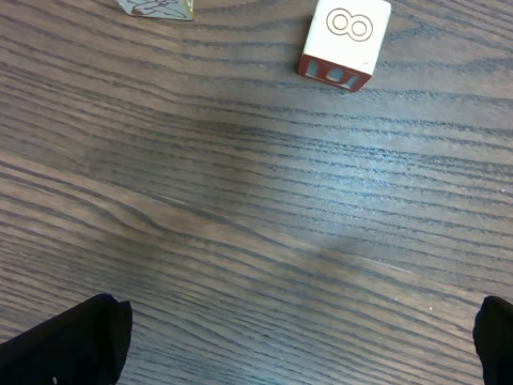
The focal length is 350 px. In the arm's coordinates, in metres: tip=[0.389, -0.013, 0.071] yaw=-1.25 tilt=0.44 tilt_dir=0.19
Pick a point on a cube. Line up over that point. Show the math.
Cube: pixel (348, 25)
Where the gripper would land: (278, 259)
Gap right in the image ≈ 0.026 m
Gap up in the image ≈ 0.101 m
Image right, in the arm's axes = (cos(yaw), sin(yaw)) = (cos(-1.25), sin(-1.25)) = (0.315, -0.949)
Image up, in the arm's axes = (-sin(yaw), cos(yaw)) = (0.949, 0.315)
Move = gap right * image right + gap up * image up = 0.026 * (0.315, -0.949) + 0.101 * (0.949, 0.315) = (0.104, 0.007) m
New position = tip + move = (0.389, -0.013) + (0.104, 0.007) = (0.493, -0.006) m
Distance to move = sqrt(0.104^2 + 0.007^2) = 0.104 m
Already lined up (within 0.02 m)? 0.104 >= 0.02, so no
